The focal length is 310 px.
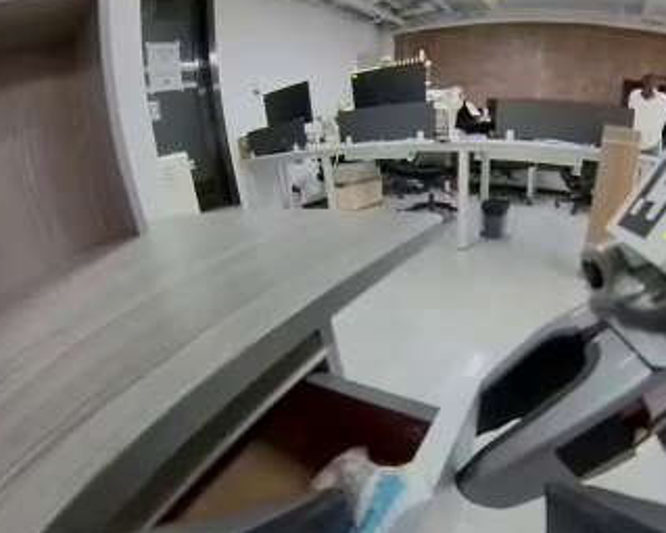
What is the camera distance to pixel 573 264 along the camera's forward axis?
64.77 inches

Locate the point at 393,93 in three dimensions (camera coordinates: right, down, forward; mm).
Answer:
(352, -1219, 2124)

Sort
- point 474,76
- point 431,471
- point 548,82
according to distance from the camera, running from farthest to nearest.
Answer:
point 474,76 → point 548,82 → point 431,471

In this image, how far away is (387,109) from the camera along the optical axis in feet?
7.057

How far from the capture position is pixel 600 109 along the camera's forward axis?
1275mm

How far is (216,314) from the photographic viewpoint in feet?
0.382

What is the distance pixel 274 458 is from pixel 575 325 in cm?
21.1

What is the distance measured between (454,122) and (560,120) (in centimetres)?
65.9

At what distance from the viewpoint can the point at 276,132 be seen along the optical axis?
9.572 ft

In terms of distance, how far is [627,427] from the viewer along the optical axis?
0.071 m

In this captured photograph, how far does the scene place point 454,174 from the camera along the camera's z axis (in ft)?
9.218

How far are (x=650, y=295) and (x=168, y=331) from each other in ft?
0.594

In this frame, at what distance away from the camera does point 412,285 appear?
5.709 feet

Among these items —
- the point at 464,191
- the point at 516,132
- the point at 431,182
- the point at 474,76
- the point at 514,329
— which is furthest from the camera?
the point at 474,76

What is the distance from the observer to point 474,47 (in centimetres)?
371.9

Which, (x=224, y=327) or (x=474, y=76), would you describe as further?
(x=474, y=76)

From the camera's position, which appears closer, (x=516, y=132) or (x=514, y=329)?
(x=514, y=329)

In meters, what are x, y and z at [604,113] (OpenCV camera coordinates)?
(1.372, -0.945, 1.268)

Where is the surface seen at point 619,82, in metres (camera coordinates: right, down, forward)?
(3.206, -2.564, 2.685)

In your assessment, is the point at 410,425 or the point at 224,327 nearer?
the point at 224,327

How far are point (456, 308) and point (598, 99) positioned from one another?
3854 mm

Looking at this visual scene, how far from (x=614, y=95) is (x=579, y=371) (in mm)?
4741

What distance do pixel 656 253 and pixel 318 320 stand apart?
4.67 inches
